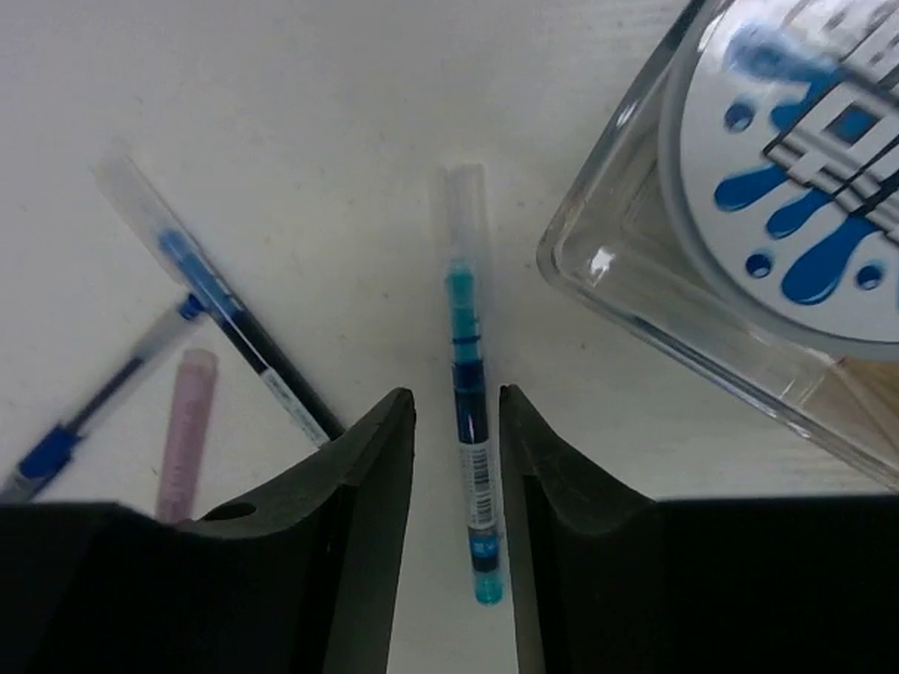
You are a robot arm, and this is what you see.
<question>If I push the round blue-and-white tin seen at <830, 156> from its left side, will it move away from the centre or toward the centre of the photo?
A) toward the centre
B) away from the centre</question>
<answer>B</answer>
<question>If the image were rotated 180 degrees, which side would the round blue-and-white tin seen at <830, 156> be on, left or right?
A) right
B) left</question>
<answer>B</answer>
